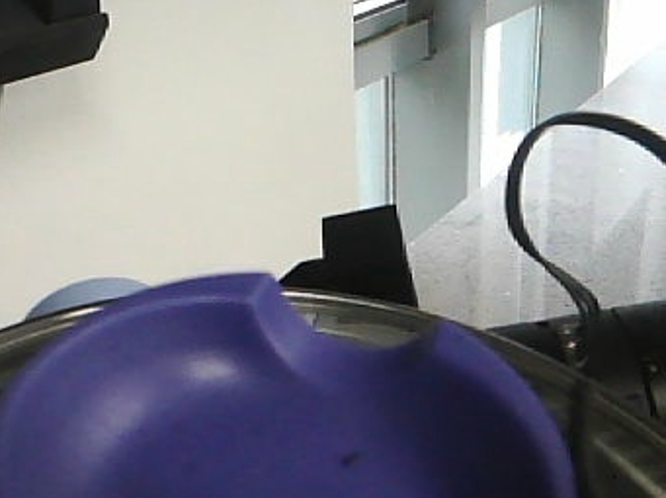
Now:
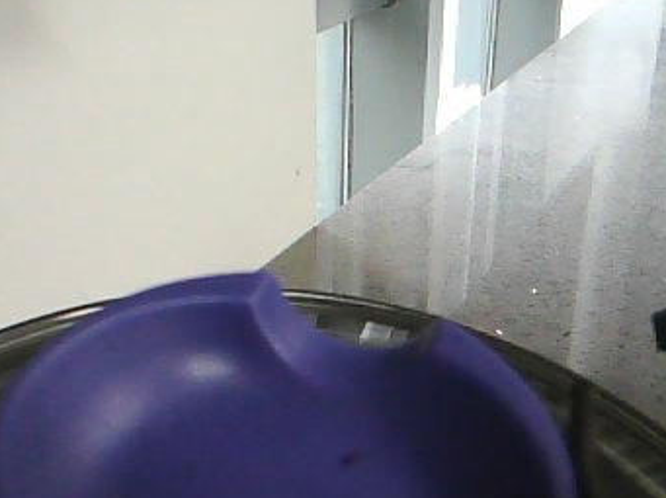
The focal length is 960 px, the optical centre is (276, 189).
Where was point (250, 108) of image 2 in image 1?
[293, 172]
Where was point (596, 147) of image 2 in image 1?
[643, 200]
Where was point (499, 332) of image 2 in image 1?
hidden
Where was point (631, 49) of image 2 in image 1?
out of view
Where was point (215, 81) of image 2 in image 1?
[258, 148]
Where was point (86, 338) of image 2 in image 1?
on the gripper
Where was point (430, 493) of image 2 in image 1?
on the gripper
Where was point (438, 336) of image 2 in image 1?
on the gripper
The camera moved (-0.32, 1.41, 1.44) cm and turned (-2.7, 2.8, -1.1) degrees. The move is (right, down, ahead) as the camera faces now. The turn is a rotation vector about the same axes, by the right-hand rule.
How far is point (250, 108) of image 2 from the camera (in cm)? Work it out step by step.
Same point in image 1: (293, 172)
Lens distortion: small
Corrected for the turn = (293, 172) rotated by (2.7, -2.8, 1.1) degrees = (247, 127)
Shift in y = 127 - 108 = 19 px
Pixels from centre = 127 - 189 = -62 px
Depth = (focal length · move down - pixels from centre · move ahead) / shift = (960 · 1.41 - (-62) · 1.44) / 19 = (1353.6 - (-89.28)) / 19 = 1442.88 / 19 = 75.9 cm
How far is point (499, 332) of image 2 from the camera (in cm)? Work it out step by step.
Same point in image 1: hidden, so can't triangulate
Depth by eye ≈ 72.3 cm
